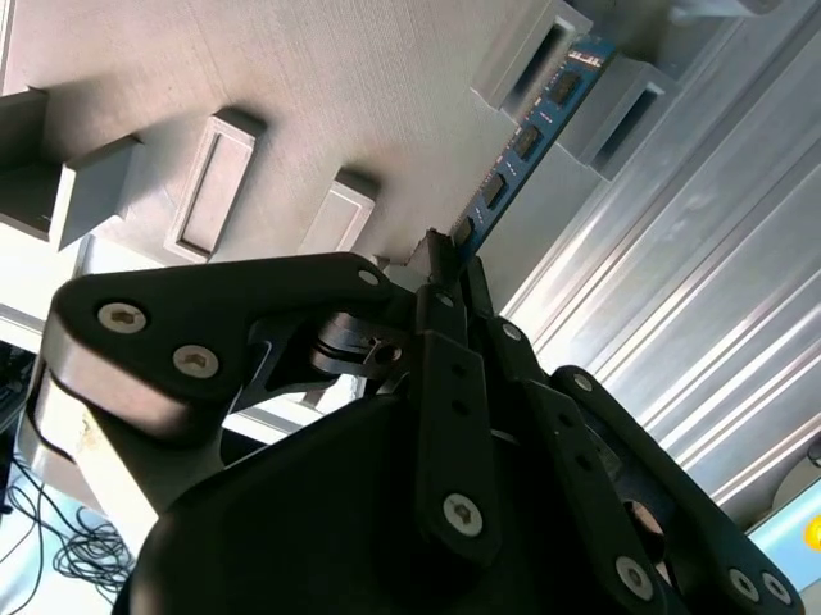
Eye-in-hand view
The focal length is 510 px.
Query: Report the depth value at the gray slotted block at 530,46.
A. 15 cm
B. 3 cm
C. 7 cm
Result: A
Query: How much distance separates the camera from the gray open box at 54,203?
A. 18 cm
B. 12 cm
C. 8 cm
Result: A
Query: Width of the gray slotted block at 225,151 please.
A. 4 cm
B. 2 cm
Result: B
